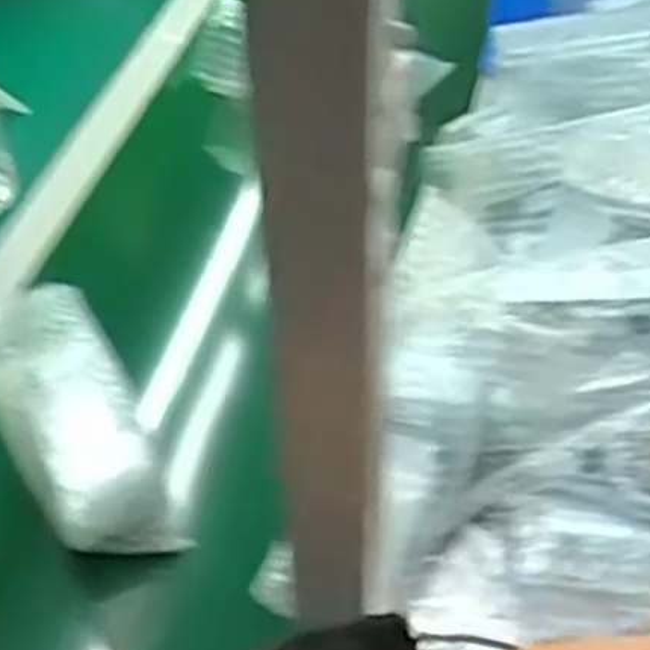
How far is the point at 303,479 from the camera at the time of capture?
0.462 metres

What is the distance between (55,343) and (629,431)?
367 mm

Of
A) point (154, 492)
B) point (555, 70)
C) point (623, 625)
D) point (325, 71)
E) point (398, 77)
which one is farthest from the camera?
point (398, 77)

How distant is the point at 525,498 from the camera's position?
612mm

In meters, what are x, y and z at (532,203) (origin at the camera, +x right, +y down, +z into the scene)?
(0.149, -0.087, 0.797)

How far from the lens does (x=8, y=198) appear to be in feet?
3.071

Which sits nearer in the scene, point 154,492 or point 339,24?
point 339,24

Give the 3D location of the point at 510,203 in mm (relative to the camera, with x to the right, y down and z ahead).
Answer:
(134, -88, 802)

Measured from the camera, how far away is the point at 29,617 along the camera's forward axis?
0.695 meters

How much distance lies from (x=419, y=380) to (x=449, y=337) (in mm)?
30

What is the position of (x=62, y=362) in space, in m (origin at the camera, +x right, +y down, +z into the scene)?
(-0.171, 0.024, 0.715)

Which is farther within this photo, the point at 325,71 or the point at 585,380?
the point at 585,380

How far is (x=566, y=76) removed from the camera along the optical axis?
0.858m

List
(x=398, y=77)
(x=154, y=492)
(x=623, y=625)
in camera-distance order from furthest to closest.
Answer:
(x=398, y=77)
(x=154, y=492)
(x=623, y=625)

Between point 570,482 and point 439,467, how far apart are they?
0.072 meters

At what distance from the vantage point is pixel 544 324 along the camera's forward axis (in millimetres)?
635

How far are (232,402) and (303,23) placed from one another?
1.121 feet

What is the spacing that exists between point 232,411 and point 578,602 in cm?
21.4

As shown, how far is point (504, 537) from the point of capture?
62.9cm

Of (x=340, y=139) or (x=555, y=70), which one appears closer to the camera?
(x=340, y=139)

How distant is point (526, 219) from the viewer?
803 millimetres

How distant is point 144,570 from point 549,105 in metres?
0.475

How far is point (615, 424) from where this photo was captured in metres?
0.601
